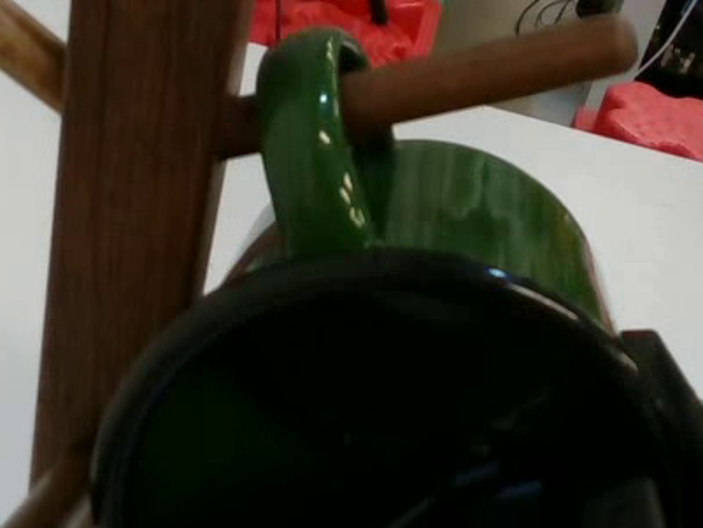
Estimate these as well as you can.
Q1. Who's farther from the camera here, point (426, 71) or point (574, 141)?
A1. Point (574, 141)

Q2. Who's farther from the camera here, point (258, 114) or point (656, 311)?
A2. Point (656, 311)

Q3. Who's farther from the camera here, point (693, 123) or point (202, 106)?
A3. Point (693, 123)

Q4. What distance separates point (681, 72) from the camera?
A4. About 199.8 cm

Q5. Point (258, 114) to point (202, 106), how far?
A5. About 0.8 cm

